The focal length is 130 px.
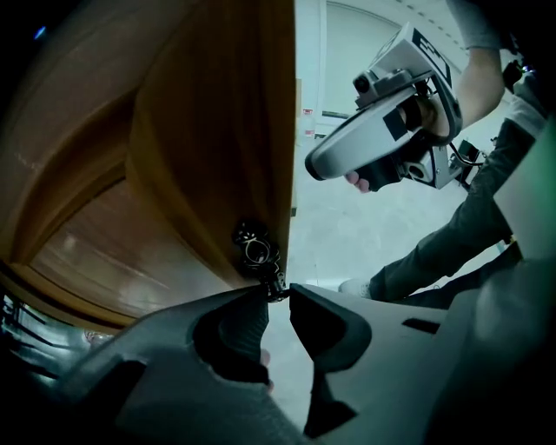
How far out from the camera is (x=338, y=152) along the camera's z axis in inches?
2.94

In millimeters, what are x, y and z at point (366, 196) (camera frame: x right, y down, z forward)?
(727, -196, 953)

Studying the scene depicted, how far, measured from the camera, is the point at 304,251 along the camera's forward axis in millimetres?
671

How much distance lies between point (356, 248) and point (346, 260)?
0.109 m

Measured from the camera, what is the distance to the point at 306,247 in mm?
687

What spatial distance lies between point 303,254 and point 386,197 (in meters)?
0.939

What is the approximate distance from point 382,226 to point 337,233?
0.363 meters

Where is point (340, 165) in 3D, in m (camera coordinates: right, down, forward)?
(0.042, -0.037, 0.080)

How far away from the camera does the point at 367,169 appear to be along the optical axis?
4.30 inches

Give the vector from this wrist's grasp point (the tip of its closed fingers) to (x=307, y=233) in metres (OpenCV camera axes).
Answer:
(0.165, 0.021, 0.635)

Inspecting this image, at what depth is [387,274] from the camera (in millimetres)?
401

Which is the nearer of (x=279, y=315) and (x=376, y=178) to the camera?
(x=376, y=178)

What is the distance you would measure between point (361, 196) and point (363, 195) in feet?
0.128

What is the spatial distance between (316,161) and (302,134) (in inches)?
80.34

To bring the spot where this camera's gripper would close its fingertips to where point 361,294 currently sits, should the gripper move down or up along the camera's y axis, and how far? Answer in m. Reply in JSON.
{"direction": "down", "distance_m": 0.263}

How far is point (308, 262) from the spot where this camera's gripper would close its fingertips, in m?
0.566

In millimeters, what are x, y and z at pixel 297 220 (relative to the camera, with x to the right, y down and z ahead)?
(122, -1, 809)

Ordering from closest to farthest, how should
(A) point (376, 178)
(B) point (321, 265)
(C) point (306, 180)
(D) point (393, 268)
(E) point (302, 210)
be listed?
(A) point (376, 178)
(D) point (393, 268)
(B) point (321, 265)
(E) point (302, 210)
(C) point (306, 180)

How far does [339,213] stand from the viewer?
0.840 metres

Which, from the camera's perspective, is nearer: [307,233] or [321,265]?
[321,265]

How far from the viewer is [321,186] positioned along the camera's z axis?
1.041 metres

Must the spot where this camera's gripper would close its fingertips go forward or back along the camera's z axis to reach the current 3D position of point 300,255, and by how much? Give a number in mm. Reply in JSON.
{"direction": "forward", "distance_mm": 546}

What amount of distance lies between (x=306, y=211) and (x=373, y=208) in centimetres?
54.5

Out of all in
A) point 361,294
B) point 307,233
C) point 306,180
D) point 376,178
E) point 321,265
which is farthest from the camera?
point 306,180

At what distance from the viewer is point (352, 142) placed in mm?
68

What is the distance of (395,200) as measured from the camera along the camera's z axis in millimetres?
927

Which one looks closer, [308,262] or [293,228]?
[308,262]
